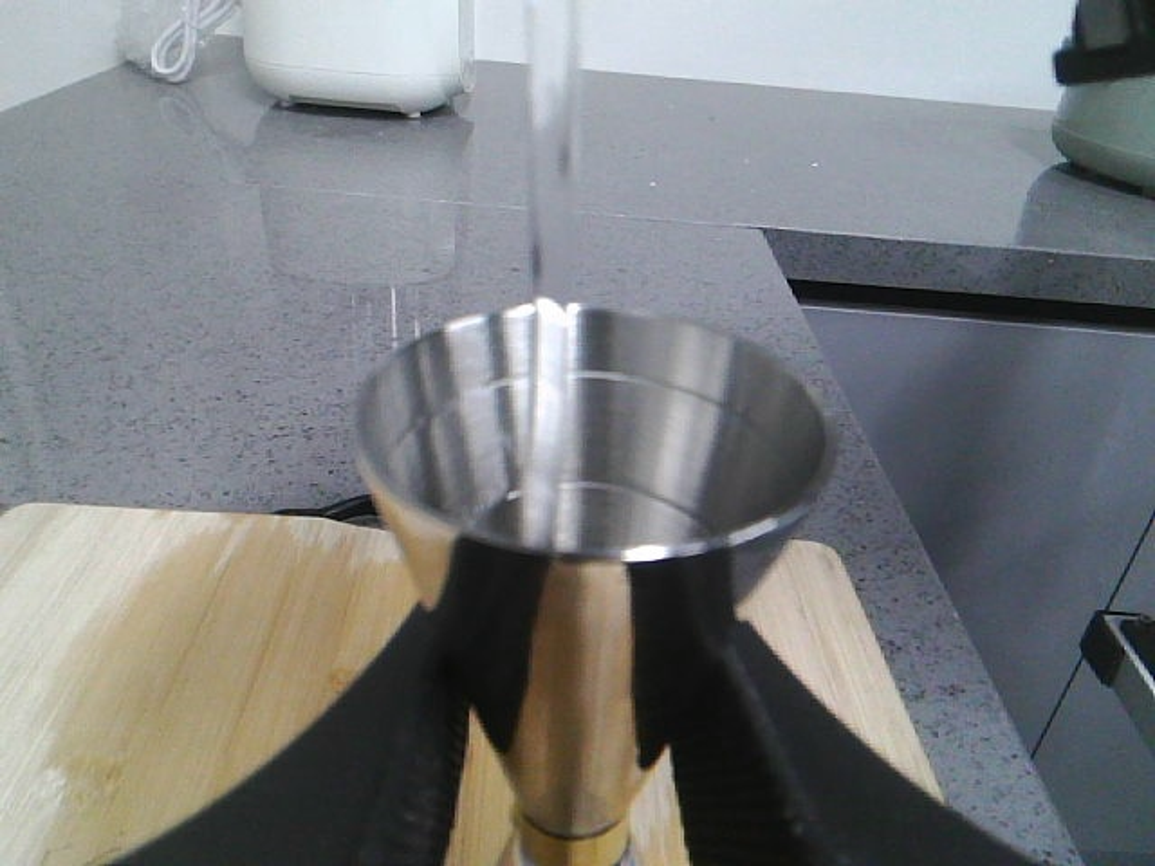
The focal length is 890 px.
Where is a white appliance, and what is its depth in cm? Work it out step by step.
Location: (390, 55)
Endpoints: (246, 57), (471, 57)
Apparent size = 471 − 246 = 225 px
Real size ≈ 20.8 cm
Distance from the camera = focal length × real size ÷ apparent size = 890 × 20.8 ÷ 225 = 82.3 cm
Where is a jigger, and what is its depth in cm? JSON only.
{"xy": [591, 477], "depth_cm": 11.5}
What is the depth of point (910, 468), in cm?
78.0
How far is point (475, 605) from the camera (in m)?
0.08
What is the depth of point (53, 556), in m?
0.27
